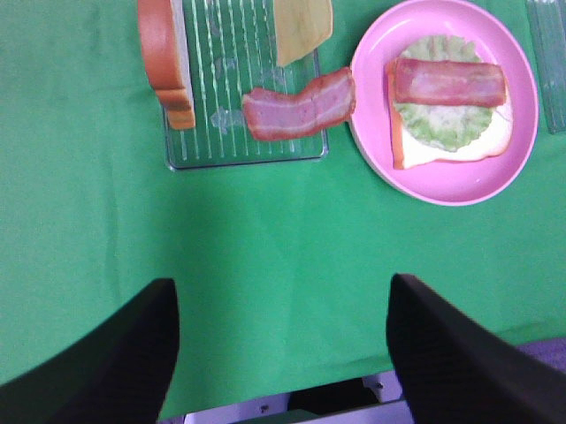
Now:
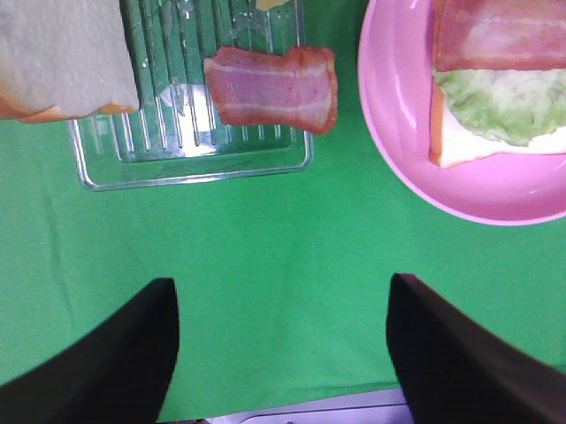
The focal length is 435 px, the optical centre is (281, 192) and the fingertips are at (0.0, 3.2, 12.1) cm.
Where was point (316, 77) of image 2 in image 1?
[336, 89]
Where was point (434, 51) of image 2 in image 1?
[393, 92]
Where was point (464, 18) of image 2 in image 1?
[408, 72]
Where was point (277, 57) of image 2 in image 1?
[291, 96]
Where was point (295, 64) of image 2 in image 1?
[314, 89]
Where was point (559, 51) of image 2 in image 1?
[464, 95]
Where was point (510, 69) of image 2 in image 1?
[438, 105]
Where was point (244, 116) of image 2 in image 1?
[269, 134]
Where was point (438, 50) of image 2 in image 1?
[396, 90]
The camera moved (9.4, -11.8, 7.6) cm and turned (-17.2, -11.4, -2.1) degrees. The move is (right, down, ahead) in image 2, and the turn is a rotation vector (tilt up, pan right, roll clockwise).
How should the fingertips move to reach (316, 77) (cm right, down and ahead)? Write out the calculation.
In image 1: (336, 89)
Lens distortion: small
Corrected for the turn = (336, 89) rotated by (17.2, 11.4, 2.1) degrees = (449, -71)
Disparity in y = -71 - 77 = -148 px
Pixels from centre = -71 - 192 = -263 px
Depth = (focal length * move down - pixels from centre * move ahead) / disparity = (435 * (-11.8) - (-263) * 7.6) / (-148) = (-5133 - (-1998.8)) / (-148) = -3134.2 / (-148) = 21.2 cm
Right of the camera = (x - centre x) * depth / focal length = (316 - 281) * 21.2 / 435 = 1.7 cm
Down from the camera = (y - centre y) * depth / focal length = (77 - 192) * 21.2 / 435 = -5.6 cm
From the fingertips = (right, down, depth) - fingertips = (1.7, -5.6, 21.2) - (0.0, 3.2, 12.1) = (1.7, -8.8, 9.1) cm
Between the fingers? no
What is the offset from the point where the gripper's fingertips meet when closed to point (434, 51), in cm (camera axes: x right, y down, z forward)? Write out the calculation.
In image 1: (393, 92)
Lens distortion: small
Corrected for the turn = (393, 92) rotated by (17.2, 11.4, 2.1) degrees = (522, -70)
Disparity in y = -70 - 51 = -121 px
Pixels from centre = -70 - 192 = -262 px
Depth = (focal length * move down - pixels from centre * move ahead) / disparity = (435 * (-11.8) - (-262) * 7.6) / (-121) = (-5133 - (-1991.2)) / (-121) = -3141.8 / (-121) = 26.0 cm
Right of the camera = (x - centre x) * depth / focal length = (434 - 281) * 26.0 / 435 = 9.1 cm
Down from the camera = (y - centre y) * depth / focal length = (51 - 192) * 26.0 / 435 = -8.4 cm
From the fingertips = (right, down, depth) - fingertips = (9.1, -8.4, 26.0) - (0.0, 3.2, 12.1) = (9.1, -11.6, 13.9) cm
Between the fingers? no
